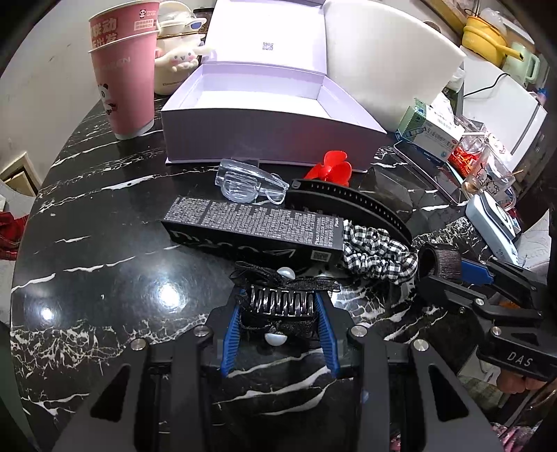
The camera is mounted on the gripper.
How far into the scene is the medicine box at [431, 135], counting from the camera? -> ~11.2 in
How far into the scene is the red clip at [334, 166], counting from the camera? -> ~6.8 in
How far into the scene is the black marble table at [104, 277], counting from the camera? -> ~4.4 in
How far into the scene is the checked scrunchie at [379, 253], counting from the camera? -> ~5.3 in
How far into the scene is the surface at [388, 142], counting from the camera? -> ~12.2 in
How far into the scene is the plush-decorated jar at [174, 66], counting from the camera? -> ~8.9 in
